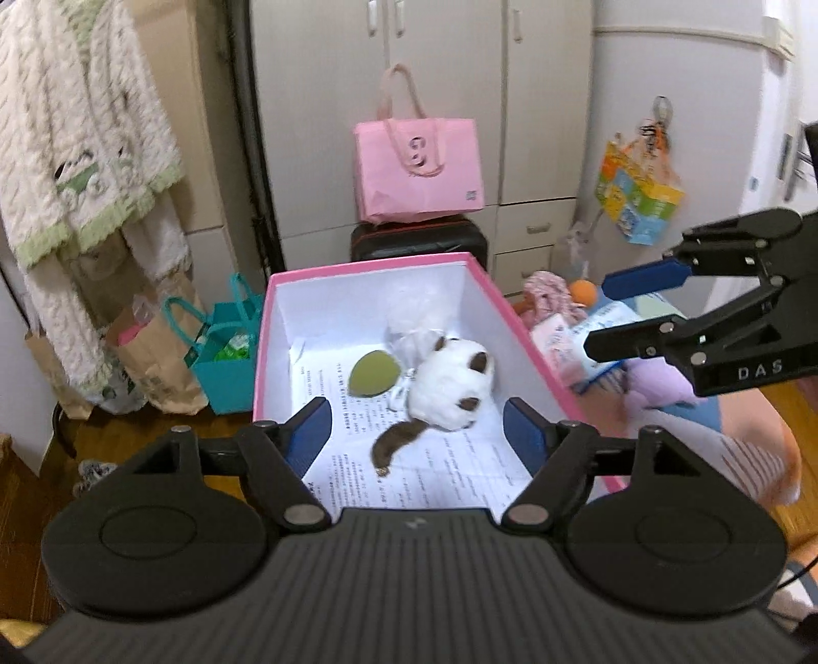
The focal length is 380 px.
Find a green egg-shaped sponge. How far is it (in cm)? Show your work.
Pixel: (372, 375)
Edges: (348, 386), (396, 362)
Size in pixels = √((396 - 348)² + (386 - 362)²) = 54 px
True size ≈ 5.2 cm
Depth = focal length · true size / size in pixels = 380 · 5.2 / 54 = 36.6 cm
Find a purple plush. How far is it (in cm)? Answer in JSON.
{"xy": [659, 387], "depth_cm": 33.9}
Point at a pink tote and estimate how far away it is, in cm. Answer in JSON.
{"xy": [419, 169], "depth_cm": 92.5}
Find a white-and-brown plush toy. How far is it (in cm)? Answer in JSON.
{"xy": [450, 387], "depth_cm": 31.4}
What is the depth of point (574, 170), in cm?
120.2
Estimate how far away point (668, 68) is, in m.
0.70
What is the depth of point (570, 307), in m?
0.45
